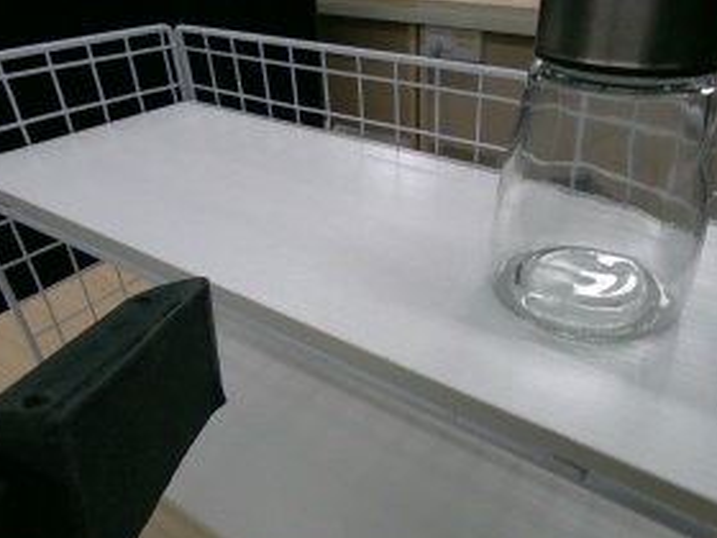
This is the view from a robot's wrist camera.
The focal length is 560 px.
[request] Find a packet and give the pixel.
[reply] I don't see any packet in this image.
[request] Which is farther away in this picture, the spot at (562, 467) or the spot at (298, 508)? Tell me briefly.
[reply] It's the spot at (298, 508).
[request] Depth reading at the jar? Tell me briefly.
[reply] 140 millimetres from the camera.
[request] How far into the scene is the spot at (508, 321), counting from the camera? Tell me briefly.
[reply] Estimated at 177 millimetres.
